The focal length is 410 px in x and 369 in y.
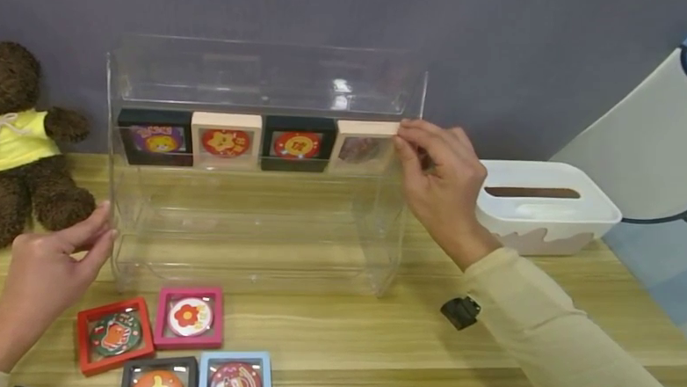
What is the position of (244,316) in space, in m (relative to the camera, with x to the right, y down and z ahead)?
(-0.110, 0.154, 0.454)

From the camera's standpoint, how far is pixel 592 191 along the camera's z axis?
25.08 inches

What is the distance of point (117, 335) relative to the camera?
393 millimetres

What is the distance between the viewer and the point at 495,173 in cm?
61.6

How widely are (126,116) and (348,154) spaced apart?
0.236 metres

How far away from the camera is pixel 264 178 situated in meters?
0.604

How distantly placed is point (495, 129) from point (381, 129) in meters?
0.312

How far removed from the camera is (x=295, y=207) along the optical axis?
0.594 metres

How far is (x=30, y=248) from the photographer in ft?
0.981

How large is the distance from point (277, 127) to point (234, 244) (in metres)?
0.207

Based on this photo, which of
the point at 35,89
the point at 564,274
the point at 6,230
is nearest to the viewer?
the point at 6,230

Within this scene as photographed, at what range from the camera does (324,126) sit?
0.423m

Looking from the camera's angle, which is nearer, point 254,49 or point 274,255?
point 254,49

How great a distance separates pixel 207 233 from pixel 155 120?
0.675 feet

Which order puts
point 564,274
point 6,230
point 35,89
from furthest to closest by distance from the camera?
point 564,274 → point 35,89 → point 6,230

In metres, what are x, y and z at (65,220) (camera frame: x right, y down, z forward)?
(-0.336, 0.037, 0.447)

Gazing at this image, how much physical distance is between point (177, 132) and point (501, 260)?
326 mm

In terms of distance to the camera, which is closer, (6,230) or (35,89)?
(6,230)

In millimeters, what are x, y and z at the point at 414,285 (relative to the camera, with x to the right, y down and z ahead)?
(86, 128, 550)

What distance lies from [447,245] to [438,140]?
109 mm

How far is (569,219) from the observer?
586mm

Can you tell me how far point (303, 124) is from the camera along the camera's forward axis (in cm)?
41.5

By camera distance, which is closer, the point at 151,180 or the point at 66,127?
the point at 66,127
